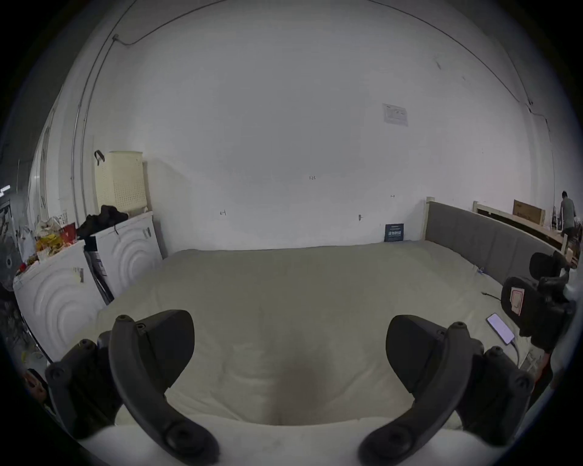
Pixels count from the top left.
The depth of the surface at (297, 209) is 115.7 cm.
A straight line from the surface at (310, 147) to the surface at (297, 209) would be 42.7 cm long.
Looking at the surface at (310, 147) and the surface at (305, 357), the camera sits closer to the surface at (305, 357).
